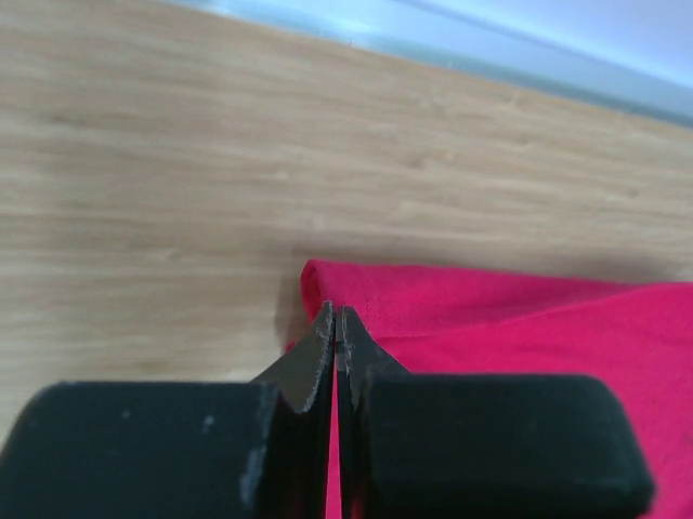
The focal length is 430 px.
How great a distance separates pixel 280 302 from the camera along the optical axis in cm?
19.1

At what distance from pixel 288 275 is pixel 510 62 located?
17.8cm

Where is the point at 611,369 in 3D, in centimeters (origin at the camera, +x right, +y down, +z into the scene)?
(15.9, 6.5, 25.4)

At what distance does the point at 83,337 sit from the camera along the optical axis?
0.162 m

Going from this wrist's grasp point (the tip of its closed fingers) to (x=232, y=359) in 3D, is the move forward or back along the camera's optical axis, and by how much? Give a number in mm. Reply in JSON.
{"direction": "forward", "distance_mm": 34}

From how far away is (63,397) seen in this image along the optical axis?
0.033 meters

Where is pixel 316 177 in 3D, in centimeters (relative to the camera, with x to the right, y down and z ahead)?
(-1.4, -3.9, 19.5)

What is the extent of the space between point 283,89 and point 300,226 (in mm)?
61

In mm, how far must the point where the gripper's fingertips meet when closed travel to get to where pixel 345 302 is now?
30

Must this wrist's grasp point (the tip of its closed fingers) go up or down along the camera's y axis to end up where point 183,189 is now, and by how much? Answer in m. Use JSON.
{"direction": "up", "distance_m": 0.048}

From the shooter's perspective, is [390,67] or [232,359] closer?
[232,359]

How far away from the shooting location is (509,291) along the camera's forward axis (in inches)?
8.53

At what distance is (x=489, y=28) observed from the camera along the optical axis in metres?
0.238

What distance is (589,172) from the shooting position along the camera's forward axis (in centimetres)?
26.1

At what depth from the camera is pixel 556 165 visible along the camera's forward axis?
25.0 cm

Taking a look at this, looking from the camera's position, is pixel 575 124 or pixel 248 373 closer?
pixel 248 373

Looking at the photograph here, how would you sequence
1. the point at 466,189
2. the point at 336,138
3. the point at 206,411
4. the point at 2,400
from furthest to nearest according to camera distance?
the point at 466,189
the point at 336,138
the point at 2,400
the point at 206,411

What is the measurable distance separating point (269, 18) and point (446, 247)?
5.48 inches

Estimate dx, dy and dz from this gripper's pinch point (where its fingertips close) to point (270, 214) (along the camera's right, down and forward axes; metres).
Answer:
(-0.031, -0.039, 0.039)

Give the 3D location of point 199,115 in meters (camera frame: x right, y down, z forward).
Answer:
(-0.061, -0.061, 0.176)

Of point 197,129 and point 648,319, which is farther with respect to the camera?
point 648,319

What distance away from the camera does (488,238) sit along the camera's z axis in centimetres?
23.3

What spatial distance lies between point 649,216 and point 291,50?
255mm

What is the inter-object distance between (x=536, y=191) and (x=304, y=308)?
0.152m

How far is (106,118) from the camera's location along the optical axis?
0.534ft

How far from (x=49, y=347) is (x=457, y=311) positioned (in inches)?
6.71

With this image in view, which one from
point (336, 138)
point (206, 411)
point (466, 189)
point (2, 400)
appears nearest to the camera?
point (206, 411)
